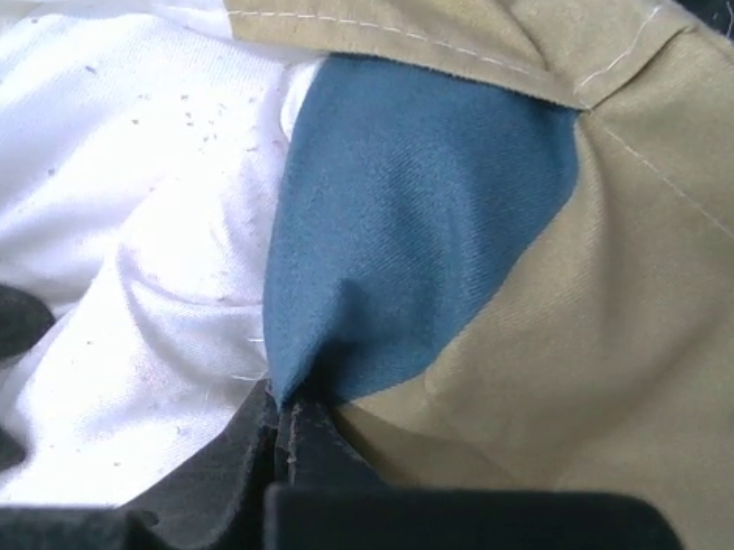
| distance from the pillowcase near x=667, y=292 to pixel x=591, y=183 | 2.7 cm |
| distance from pixel x=195, y=137 to pixel x=179, y=144 | 0.5 cm |
| distance from pixel x=519, y=393 to pixel x=349, y=379 | 3.3 cm |
| distance from pixel x=642, y=385 to pixel x=429, y=295 | 5.1 cm |
| pixel x=429, y=295 distance from viewpoint | 12.6 cm |
| pixel x=642, y=385 camera distance | 14.2 cm |
| distance to pixel x=179, y=144 minus distance to pixel x=591, y=183 | 3.1 cm |
| viewer distance to the pillowcase near x=667, y=292 | 13.6 cm |
